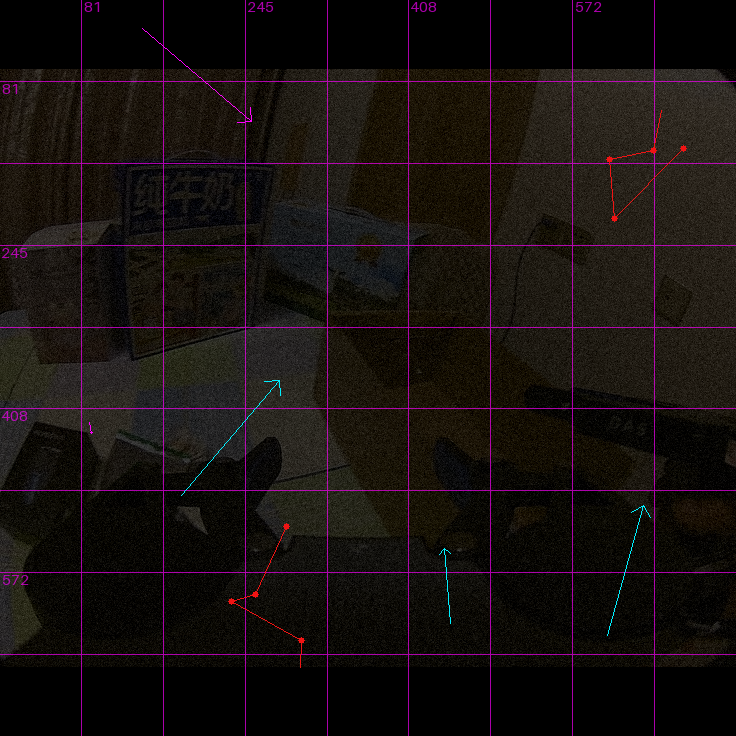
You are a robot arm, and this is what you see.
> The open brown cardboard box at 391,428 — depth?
Around 28.6 cm.
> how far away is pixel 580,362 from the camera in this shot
The camera is 75.2 cm from pixel 580,362.
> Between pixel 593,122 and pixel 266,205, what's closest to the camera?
Pixel 266,205, it seems.
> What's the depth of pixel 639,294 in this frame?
Pixel 639,294 sits about 59.0 cm away.
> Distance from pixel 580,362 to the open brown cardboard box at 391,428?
Somewhere around 71.7 cm.
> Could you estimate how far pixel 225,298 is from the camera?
Close to 50.5 cm.
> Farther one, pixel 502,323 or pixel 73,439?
Probably pixel 502,323.
